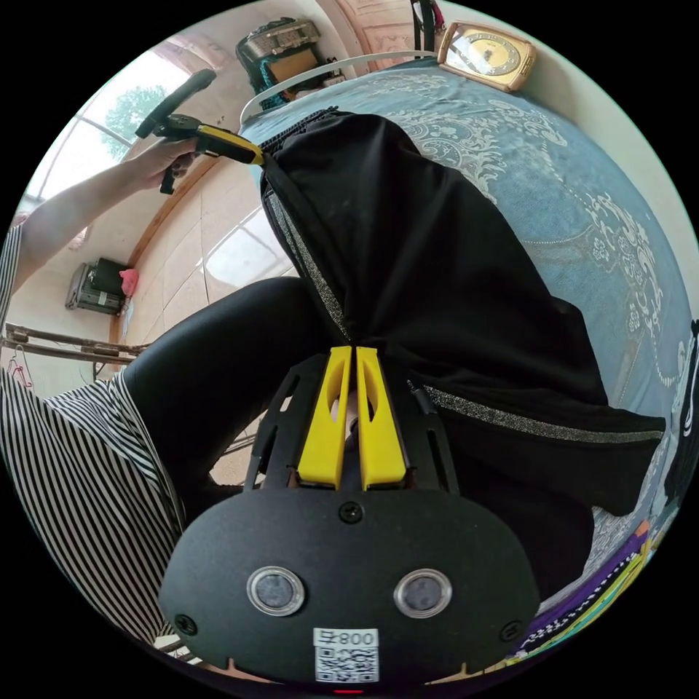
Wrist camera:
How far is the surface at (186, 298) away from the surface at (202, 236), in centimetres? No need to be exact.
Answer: 67 cm.
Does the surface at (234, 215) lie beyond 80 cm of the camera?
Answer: Yes.
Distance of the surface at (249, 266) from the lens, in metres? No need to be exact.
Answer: 1.19 m.
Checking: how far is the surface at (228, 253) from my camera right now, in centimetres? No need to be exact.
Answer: 127 cm.
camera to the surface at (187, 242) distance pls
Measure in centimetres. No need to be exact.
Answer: 153 cm.
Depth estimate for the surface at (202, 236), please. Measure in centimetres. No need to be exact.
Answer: 145 cm.
